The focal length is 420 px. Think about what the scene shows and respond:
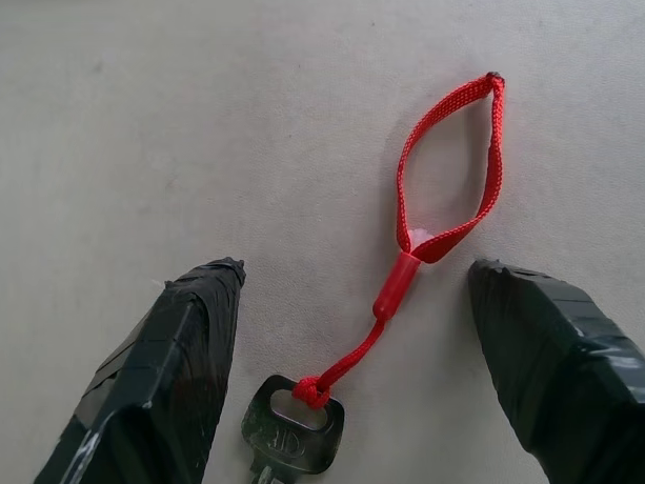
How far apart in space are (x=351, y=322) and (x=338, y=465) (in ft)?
0.110

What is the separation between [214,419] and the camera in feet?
0.255

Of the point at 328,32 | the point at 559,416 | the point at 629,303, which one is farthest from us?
the point at 328,32

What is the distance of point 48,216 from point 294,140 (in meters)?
0.079

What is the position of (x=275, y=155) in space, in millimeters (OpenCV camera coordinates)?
(-14, -25, 118)

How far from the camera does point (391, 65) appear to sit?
117mm

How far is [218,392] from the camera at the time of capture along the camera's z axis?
8.1cm

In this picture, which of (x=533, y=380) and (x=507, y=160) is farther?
(x=507, y=160)

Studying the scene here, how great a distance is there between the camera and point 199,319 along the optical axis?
0.072m

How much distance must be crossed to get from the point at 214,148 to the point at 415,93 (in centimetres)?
6.0

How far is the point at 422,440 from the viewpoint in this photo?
9.6cm

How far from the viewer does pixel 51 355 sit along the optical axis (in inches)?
4.47

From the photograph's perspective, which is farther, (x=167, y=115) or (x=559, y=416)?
(x=167, y=115)

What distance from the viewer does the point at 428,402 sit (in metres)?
0.098

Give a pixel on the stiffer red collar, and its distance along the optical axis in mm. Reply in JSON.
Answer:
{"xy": [392, 286], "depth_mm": 99}

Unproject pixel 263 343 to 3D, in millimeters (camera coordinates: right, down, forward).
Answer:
(-15, 26, 105)

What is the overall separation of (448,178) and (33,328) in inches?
4.87

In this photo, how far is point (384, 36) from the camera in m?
0.120

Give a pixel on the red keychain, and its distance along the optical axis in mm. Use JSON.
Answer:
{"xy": [443, 187], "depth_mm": 107}
